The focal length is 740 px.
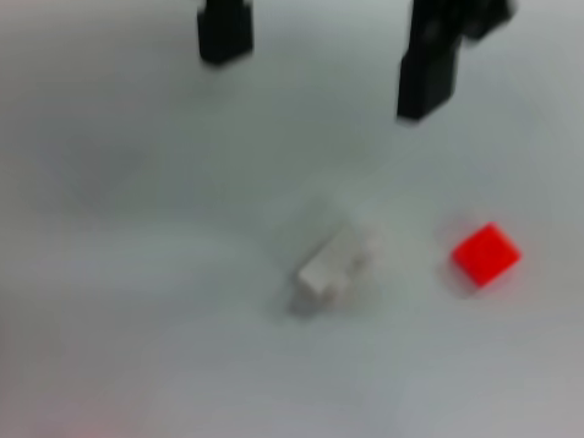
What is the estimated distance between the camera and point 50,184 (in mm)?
270

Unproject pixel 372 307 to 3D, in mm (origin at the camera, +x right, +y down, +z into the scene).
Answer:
(27, 30, 253)

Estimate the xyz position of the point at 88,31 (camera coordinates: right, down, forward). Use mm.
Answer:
(-80, -74, 289)

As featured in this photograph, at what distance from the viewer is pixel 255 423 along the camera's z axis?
24.2 centimetres

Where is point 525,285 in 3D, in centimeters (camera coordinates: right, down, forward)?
(7.8, 2.2, 25.5)

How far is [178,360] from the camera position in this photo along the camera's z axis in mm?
249

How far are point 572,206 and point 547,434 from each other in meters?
0.078

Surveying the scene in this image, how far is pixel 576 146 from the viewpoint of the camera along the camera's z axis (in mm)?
270

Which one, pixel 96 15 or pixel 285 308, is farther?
pixel 96 15

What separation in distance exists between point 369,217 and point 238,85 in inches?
2.81

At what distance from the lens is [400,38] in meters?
0.286

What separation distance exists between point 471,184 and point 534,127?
3.2cm

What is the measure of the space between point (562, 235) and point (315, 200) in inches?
3.34

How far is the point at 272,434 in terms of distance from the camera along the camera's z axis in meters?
0.241

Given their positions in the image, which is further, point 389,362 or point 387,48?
point 387,48

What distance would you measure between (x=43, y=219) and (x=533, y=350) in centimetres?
17.3

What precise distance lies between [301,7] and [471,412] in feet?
0.529

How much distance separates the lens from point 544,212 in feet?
0.862

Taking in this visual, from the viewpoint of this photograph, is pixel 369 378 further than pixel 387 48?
No

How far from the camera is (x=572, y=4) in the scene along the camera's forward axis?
28.9 cm

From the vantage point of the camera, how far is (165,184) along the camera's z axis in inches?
10.58
